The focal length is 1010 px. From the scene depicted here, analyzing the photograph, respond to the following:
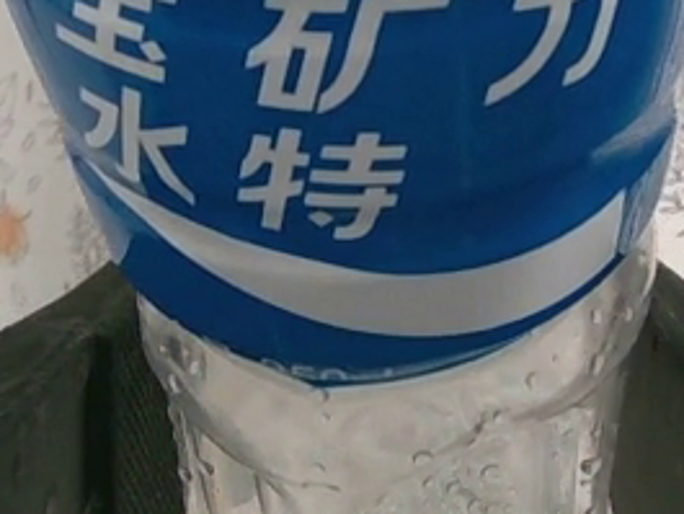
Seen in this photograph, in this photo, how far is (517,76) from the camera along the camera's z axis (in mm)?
65

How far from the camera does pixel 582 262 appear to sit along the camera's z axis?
0.085 meters

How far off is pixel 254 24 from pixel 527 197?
0.080 ft

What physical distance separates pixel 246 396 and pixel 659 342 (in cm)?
4.3

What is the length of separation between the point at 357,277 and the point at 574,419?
4.1 centimetres

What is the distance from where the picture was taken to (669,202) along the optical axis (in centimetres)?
30.1

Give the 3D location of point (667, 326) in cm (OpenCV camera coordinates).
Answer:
(3.4, 0.7, 10.6)

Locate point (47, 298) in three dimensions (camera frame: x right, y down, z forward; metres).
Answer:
(-0.104, 0.014, 0.370)

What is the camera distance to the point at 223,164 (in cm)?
6.9

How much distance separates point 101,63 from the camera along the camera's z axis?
68 millimetres

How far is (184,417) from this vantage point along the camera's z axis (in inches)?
4.32

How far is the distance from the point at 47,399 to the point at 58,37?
0.033 metres

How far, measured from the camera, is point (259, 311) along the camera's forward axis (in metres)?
0.079

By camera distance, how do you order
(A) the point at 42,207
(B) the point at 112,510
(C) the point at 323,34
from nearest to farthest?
1. (C) the point at 323,34
2. (B) the point at 112,510
3. (A) the point at 42,207

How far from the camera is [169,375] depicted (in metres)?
0.105

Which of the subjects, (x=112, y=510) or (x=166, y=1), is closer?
(x=166, y=1)
